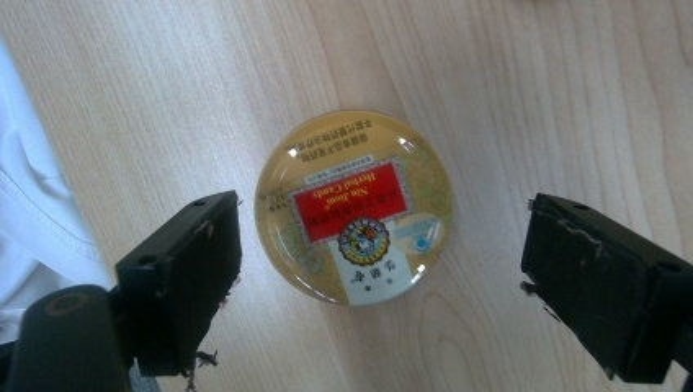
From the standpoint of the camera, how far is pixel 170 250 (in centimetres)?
6.5

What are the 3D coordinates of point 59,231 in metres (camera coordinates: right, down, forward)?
(-0.150, 0.019, 0.184)

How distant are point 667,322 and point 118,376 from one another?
8.6cm

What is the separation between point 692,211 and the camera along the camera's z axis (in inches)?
6.06

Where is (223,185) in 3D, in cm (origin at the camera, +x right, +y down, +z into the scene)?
(-5.1, -0.4, 14.7)

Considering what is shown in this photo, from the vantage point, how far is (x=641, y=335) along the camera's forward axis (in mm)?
62

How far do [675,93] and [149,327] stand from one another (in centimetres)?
20.3

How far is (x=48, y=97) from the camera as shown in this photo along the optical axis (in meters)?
0.14

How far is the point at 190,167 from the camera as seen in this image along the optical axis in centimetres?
14.6

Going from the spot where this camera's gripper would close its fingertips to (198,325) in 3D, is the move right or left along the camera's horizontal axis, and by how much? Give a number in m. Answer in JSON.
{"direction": "left", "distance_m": 0.039}

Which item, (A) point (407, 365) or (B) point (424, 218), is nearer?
(B) point (424, 218)

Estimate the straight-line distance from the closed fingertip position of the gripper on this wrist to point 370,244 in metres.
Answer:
0.02

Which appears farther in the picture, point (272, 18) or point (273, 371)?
point (273, 371)

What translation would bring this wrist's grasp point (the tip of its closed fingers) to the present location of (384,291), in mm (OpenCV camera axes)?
(5, 29, 18)

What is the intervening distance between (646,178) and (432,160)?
0.10 meters

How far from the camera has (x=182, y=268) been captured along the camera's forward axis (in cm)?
6.7

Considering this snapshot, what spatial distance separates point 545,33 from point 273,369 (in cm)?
18.3

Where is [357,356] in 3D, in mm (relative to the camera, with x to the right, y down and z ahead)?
(5, 72, 159)

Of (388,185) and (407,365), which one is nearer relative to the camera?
(388,185)

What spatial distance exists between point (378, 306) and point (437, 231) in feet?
0.16

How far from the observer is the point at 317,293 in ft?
0.43

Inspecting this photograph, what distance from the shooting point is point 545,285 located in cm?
8.6

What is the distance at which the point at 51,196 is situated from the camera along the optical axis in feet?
0.59

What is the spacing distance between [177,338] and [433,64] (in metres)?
0.13

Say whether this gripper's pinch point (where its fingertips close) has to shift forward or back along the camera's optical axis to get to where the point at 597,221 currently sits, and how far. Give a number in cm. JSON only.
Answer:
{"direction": "back", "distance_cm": 3.7}
